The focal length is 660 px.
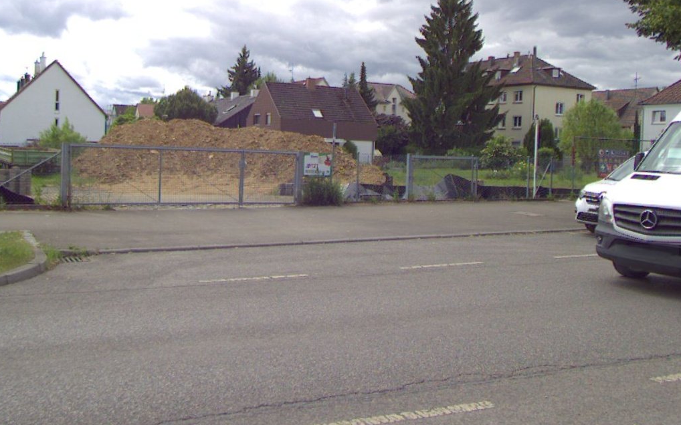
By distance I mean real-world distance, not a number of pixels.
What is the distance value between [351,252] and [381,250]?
1.80 feet

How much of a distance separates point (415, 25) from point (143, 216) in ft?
223

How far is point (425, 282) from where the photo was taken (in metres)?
8.16

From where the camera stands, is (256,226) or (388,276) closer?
(388,276)

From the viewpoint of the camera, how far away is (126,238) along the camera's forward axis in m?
10.2

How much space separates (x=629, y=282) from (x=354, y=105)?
2426 inches

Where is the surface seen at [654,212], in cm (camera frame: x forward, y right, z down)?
(887, 388, -3)

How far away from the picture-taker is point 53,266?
813cm

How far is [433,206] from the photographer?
654 inches

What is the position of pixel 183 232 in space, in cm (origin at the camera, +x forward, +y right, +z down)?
(1117, -271, 34)

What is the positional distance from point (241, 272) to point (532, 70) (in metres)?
75.6

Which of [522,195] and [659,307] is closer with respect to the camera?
[659,307]

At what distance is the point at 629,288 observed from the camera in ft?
27.9

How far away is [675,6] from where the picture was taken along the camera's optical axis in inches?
765

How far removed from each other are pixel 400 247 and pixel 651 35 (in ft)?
46.4

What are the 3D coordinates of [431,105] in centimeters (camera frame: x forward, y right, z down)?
(7471, 988, -1156)

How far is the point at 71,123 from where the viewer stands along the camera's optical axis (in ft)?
205

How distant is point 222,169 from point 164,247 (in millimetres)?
18448

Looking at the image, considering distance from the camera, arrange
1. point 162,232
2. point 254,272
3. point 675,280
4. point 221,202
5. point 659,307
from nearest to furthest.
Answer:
1. point 659,307
2. point 254,272
3. point 675,280
4. point 162,232
5. point 221,202

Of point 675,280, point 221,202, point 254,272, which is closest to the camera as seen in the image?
point 254,272

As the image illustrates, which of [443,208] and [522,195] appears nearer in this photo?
[443,208]

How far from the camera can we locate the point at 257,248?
10.2 m

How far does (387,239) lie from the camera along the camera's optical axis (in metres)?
11.7
